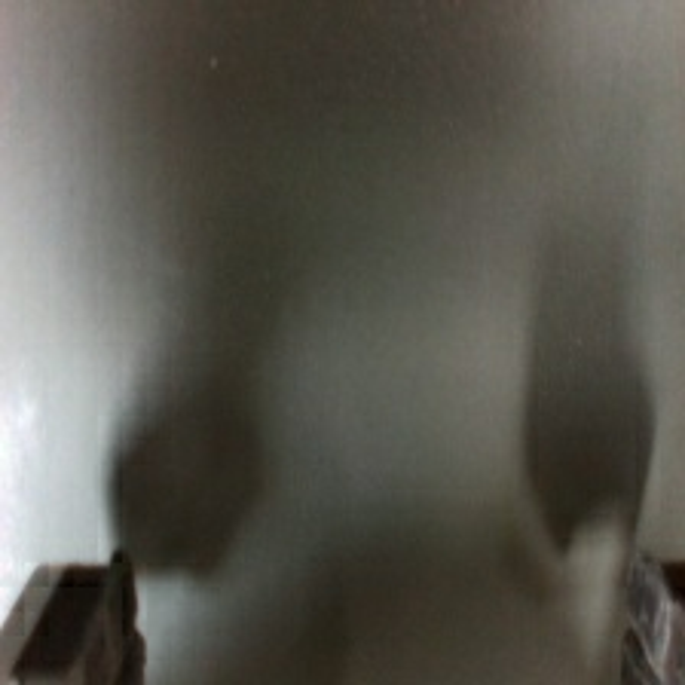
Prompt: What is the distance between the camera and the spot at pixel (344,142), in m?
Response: About 0.072 m from the camera.

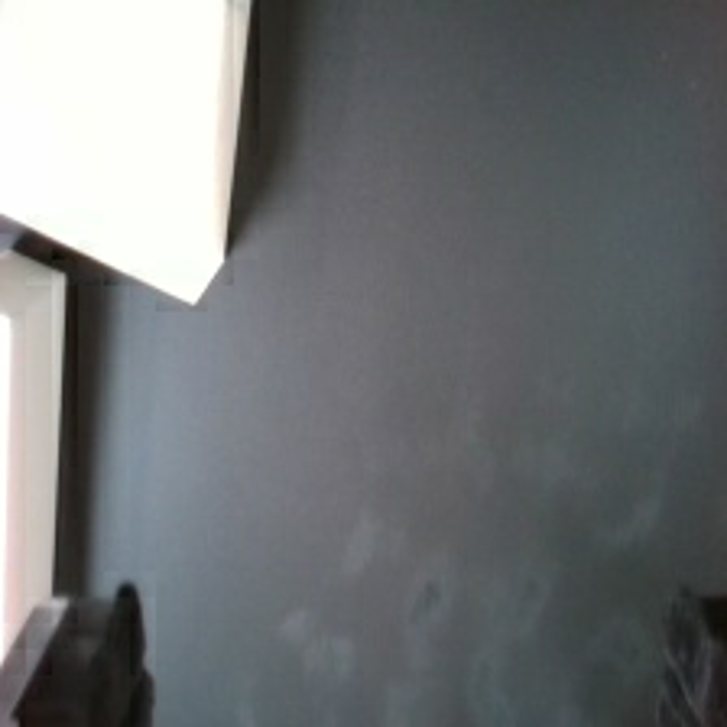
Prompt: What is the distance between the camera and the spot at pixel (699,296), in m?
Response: About 0.181 m from the camera.

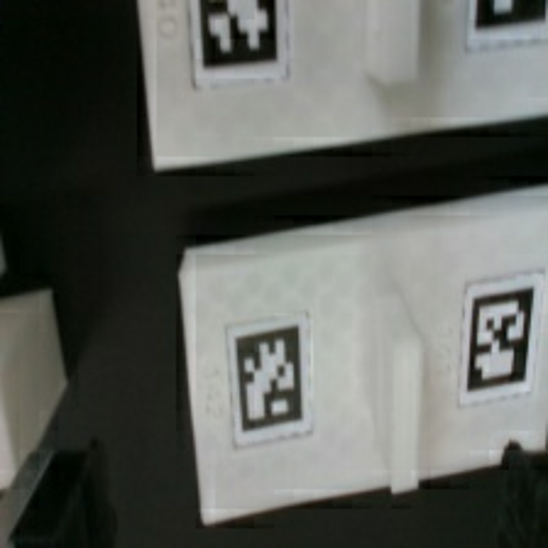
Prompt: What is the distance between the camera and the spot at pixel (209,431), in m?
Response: About 0.125 m from the camera.

